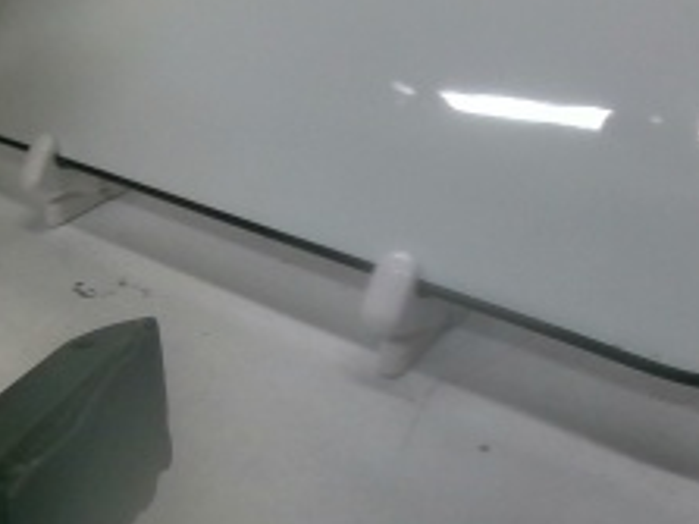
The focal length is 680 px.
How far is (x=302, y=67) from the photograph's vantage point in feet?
0.698

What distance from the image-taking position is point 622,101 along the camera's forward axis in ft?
0.524

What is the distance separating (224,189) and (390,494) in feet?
0.371

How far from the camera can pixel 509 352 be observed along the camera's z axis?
19.5 centimetres

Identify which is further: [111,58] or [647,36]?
[111,58]

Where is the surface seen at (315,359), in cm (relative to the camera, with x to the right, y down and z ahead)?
(-1.0, 2.9, 20.4)

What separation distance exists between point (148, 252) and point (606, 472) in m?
0.180

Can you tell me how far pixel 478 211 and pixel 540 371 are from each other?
0.050m

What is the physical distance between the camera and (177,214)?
0.925 feet

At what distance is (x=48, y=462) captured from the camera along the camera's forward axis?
0.218 ft

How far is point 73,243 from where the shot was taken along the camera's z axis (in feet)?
0.900

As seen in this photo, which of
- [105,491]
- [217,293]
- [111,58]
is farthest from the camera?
[111,58]

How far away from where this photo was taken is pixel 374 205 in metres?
0.193

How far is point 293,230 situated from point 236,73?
0.191 feet

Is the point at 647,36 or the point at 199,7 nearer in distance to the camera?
the point at 647,36

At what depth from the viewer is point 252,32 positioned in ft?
0.741

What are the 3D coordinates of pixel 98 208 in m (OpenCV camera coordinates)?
(-0.104, -0.022, 0.295)

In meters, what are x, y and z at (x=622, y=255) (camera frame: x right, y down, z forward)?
(0.064, -0.002, 0.156)

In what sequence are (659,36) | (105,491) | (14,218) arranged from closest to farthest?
1. (105,491)
2. (659,36)
3. (14,218)

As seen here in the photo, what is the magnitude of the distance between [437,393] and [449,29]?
9.9cm

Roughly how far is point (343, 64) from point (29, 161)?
0.143 metres

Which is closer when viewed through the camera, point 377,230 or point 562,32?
point 562,32

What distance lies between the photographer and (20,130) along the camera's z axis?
29.2 cm
